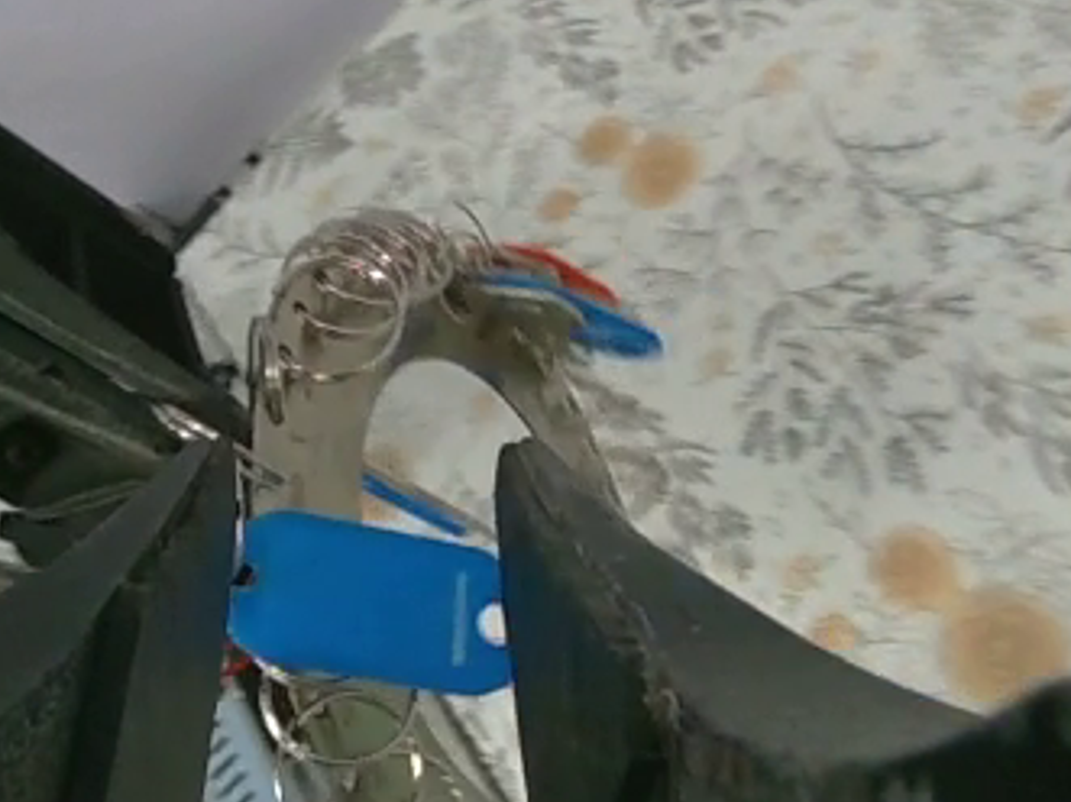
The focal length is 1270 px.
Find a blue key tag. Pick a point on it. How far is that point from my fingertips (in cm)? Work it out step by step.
Where the fingertips would meet: pixel (368, 460), depth ≈ 14.9 cm
Blue key tag: pixel (357, 603), depth ≈ 16.6 cm
Forward = object depth - fingertip depth = 16.6 - 14.9 = 1.7 cm
Right of the fingertips ≈ -0.1 cm
Down from the fingertips ≈ 2.1 cm
Total distance = √(forward² + right² + down²) = √(1.7² + (-0.1)² + 2.1²) = 2.7 cm
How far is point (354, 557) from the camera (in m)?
0.167
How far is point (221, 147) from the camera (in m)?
0.870
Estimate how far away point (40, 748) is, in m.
0.068
